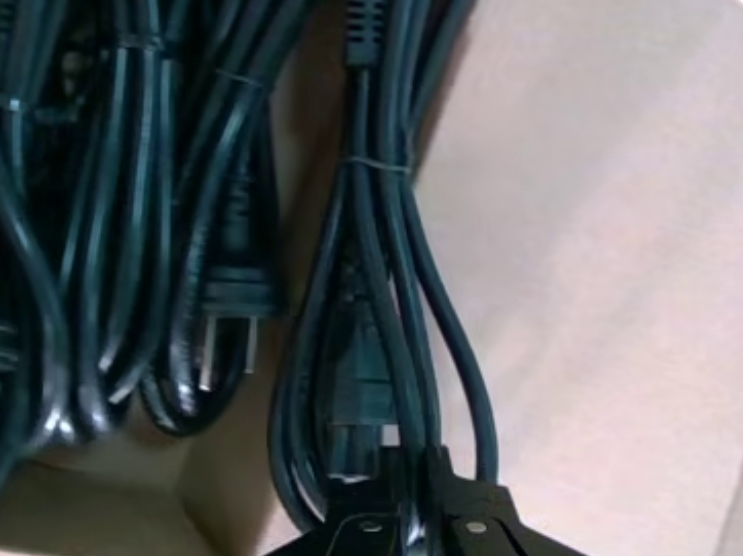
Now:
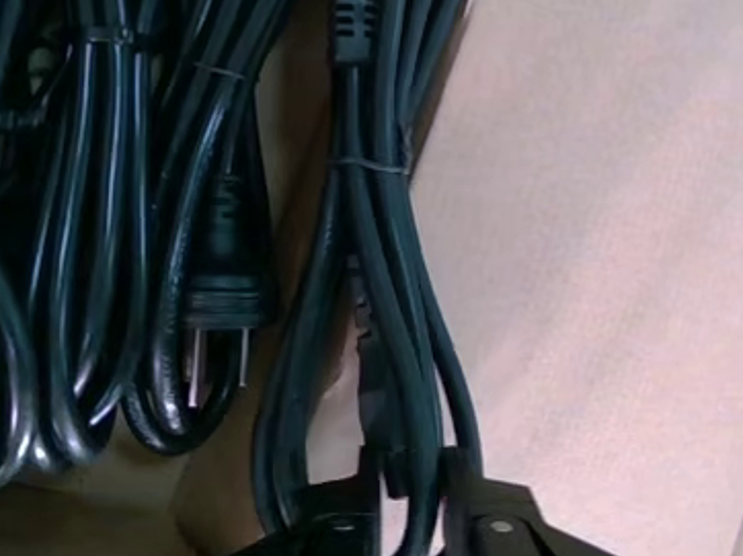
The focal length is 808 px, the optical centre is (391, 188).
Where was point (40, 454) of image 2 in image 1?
[65, 427]
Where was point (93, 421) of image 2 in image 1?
[114, 399]
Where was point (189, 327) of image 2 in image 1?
[204, 314]
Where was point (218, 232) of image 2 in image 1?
[232, 228]
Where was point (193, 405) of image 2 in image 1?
[205, 388]
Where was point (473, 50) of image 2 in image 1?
[473, 66]
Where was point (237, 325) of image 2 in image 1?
[246, 314]
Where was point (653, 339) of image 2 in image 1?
[633, 341]
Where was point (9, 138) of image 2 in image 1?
[47, 133]
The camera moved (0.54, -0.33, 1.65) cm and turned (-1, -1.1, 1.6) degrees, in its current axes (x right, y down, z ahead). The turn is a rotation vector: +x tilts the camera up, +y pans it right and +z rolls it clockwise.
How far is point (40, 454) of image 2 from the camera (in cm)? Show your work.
Match in image 1: (65, 427)
Lens distortion: small
Corrected for the turn = (65, 427) rotated by (1, 1.1, -1.6) degrees = (91, 419)
Parallax in x = 91 - 40 = 51 px
Pixels from centre = 91 - 391 = -300 px
Depth = (focal length * move right - pixels from centre * move ahead) / parallax = (808 * 0.54 - (-300) * 1.65) / 51 = (436.32 - (-495)) / 51 = 931.32 / 51 = 18.3 cm
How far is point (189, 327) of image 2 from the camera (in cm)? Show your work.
Match in image 1: (204, 314)
Lens distortion: small
Corrected for the turn = (204, 314) rotated by (1, 1.1, -1.6) degrees = (224, 304)
Parallax in x = 224 - 189 = 35 px
Pixels from centre = 224 - 391 = -167 px
Depth = (focal length * move right - pixels from centre * move ahead) / parallax = (808 * 0.54 - (-167) * 1.65) / 35 = (436.32 - (-275.55)) / 35 = 711.87 / 35 = 20.3 cm
